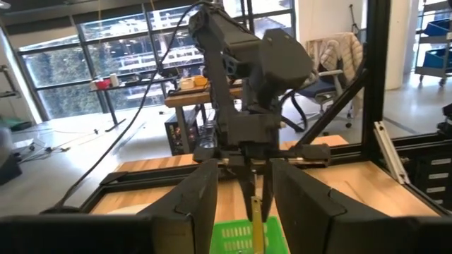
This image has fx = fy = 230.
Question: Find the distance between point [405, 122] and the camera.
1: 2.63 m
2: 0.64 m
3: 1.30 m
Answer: 1

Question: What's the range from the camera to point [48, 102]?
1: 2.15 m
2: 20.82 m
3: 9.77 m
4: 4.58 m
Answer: 4

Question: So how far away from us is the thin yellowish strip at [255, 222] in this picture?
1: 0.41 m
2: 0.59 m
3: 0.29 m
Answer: 3

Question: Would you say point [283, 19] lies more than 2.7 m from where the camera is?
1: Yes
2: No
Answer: 1

